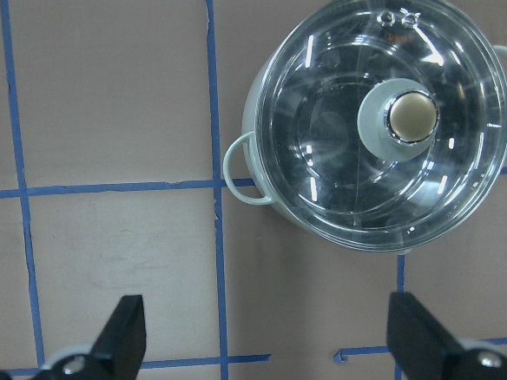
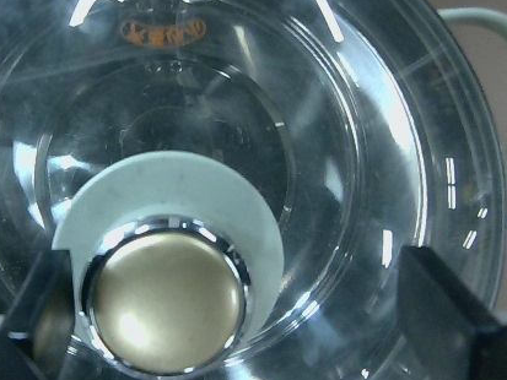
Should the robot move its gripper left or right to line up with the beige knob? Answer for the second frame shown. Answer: left
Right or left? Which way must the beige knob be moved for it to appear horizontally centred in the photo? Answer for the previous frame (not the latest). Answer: left
